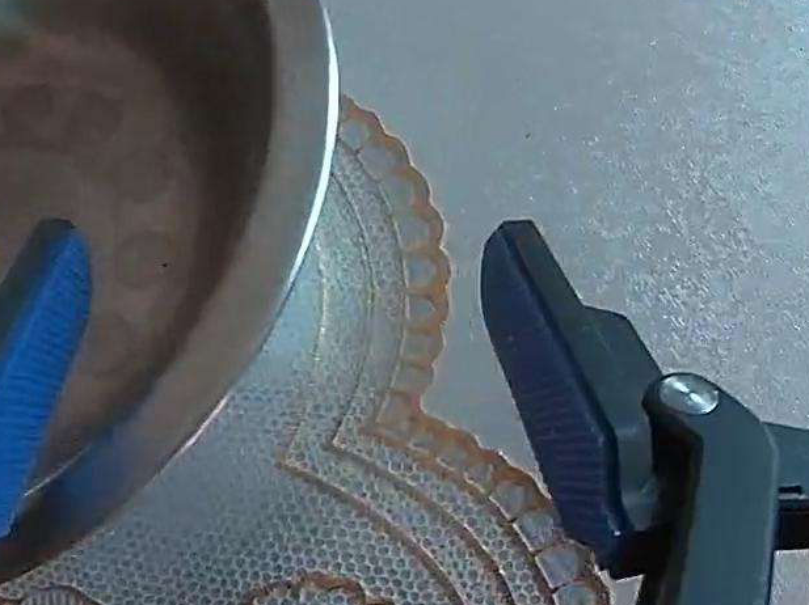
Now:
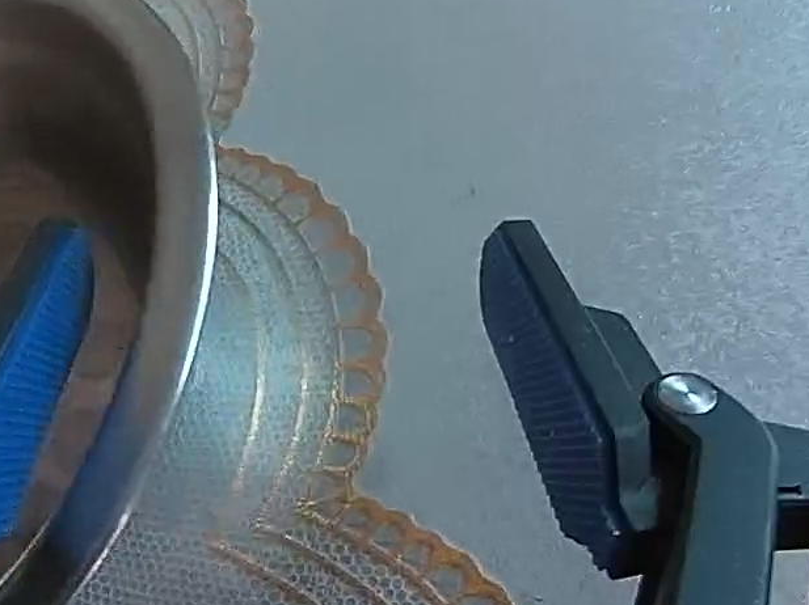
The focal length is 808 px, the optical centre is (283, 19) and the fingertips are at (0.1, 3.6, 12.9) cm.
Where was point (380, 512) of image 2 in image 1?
[447, 432]
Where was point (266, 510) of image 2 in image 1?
[336, 429]
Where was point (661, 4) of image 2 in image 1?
out of view
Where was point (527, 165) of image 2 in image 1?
[572, 114]
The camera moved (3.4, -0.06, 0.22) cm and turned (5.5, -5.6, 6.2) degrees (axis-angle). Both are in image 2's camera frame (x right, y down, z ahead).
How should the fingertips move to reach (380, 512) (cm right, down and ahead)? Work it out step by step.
Match in image 1: (447, 432)
Lens distortion: significant, but it mostly cancels in the depth
Without the rotation = (447, 432) rotated by (-5.5, 5.6, -6.2) degrees = (595, 522)
Disparity in x = 595 - 380 = 215 px
Pixels from centre = 595 - 283 = 312 px
Depth = (focal length * move right - pixels from centre * move ahead) / disparity = (808 * 3.4 - 312 * 0.22) / 215 = (2747.2 - 68.64) / 215 = 2678.56 / 215 = 12.5 cm
Right of the camera: about 1.8 cm
Down from the camera: about 8.9 cm
From the fingertips = (right, down, depth) - fingertips = (1.8, 8.9, 12.5) - (0.1, 3.6, 12.9) = (1.7, 5.3, -0.4) cm
Between the fingers? no
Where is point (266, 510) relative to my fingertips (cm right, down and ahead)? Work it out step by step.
Match in image 1: (336, 429)
Lens distortion: significant, but it mostly cancels in the depth
Without the rotation = (336, 429) rotated by (-5.5, 5.6, -6.2) degrees = (473, 525)
Disparity in x = 473 - 266 = 207 px
Pixels from centre = 473 - 283 = 190 px
Depth = (focal length * move right - pixels from centre * move ahead) / disparity = (808 * 3.4 - 190 * 0.22) / 207 = (2747.2 - 41.8) / 207 = 2705.4 / 207 = 13.1 cm
Right of the camera: about -0.3 cm
Down from the camera: about 9.2 cm
From the fingertips = (right, down, depth) - fingertips = (-0.3, 9.2, 13.1) - (0.1, 3.6, 12.9) = (-0.4, 5.6, 0.2) cm
Between the fingers? no
